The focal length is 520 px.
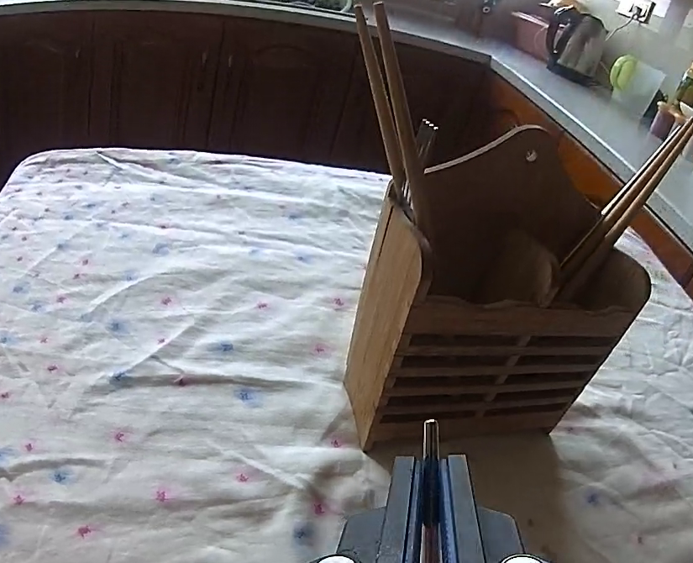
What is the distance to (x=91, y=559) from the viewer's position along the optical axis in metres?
0.201

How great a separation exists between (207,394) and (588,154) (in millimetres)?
832

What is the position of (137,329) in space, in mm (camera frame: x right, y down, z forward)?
(-140, 29, 326)

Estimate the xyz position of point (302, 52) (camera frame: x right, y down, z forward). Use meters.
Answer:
(-0.125, -0.579, 1.226)

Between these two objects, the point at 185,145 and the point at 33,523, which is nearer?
the point at 33,523

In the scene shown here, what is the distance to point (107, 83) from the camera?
3.881 feet

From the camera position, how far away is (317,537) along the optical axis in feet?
0.779

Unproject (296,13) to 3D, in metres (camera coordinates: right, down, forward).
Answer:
(-0.141, -0.663, 1.161)

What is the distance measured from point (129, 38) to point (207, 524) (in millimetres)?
1253

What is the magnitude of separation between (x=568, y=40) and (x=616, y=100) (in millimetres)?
254

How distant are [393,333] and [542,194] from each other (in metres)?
0.118

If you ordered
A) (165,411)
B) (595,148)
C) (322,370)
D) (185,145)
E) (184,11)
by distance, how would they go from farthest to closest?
(185,145)
(184,11)
(595,148)
(322,370)
(165,411)

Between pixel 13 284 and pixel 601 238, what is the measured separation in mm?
406

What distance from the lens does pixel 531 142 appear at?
256 mm

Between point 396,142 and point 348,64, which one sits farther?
point 348,64

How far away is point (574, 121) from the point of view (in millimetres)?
909

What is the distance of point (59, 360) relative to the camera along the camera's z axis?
0.290 m

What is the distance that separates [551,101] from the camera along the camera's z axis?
1002 millimetres

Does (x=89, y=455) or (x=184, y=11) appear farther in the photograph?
(x=184, y=11)

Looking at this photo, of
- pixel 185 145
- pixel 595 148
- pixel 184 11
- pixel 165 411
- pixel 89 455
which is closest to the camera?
pixel 89 455

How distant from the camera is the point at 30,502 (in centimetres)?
21.3

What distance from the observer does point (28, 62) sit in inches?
42.95

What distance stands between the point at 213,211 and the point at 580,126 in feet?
2.441
